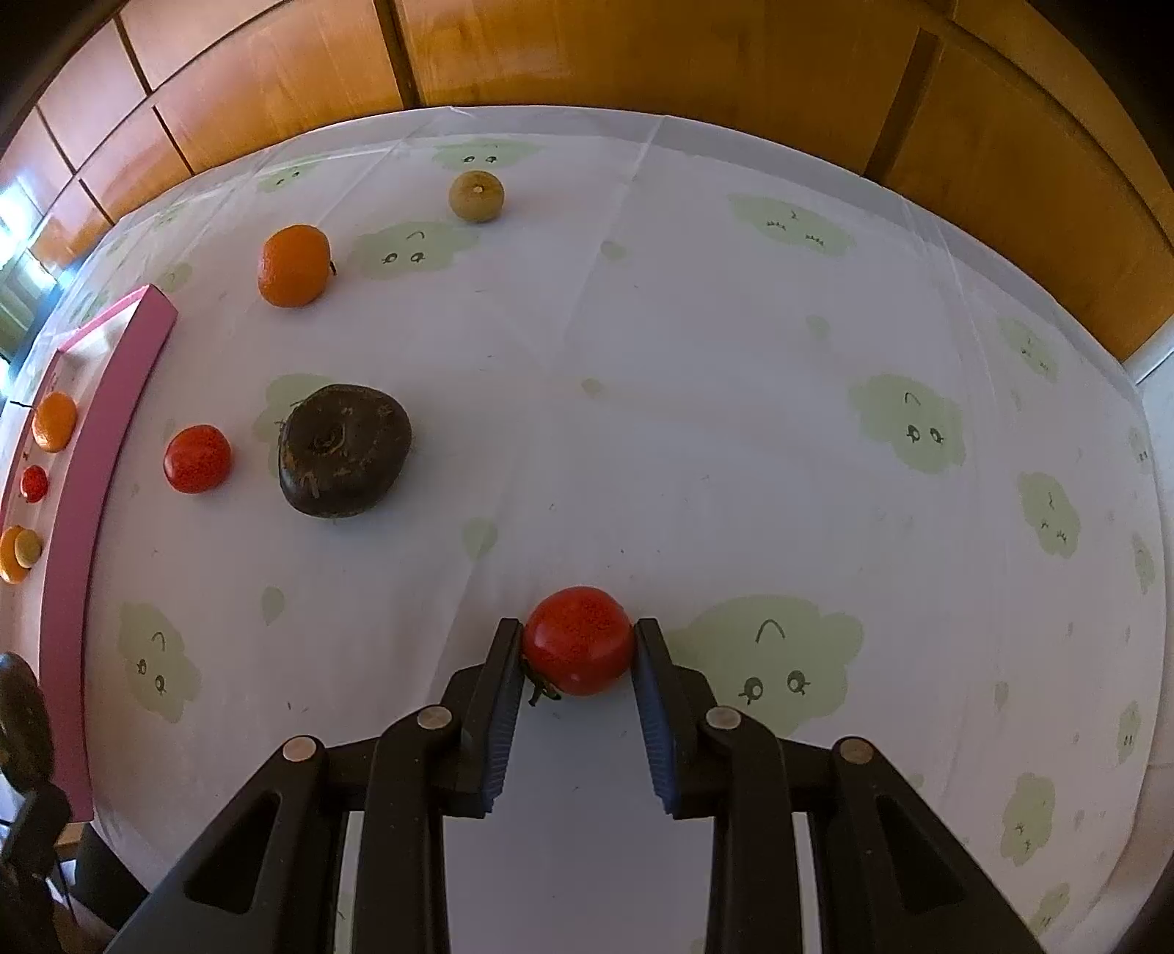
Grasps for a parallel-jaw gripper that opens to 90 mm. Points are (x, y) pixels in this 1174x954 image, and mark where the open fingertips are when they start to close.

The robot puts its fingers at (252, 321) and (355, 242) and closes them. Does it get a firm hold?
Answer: Yes

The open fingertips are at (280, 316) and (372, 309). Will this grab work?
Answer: No

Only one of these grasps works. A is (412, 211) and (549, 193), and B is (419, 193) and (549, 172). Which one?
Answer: A

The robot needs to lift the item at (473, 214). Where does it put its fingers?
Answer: [[425, 244], [525, 175]]

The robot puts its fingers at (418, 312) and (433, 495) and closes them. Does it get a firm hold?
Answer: No

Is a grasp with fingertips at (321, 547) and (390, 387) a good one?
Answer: Yes

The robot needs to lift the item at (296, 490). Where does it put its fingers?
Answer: [[290, 543], [420, 385]]

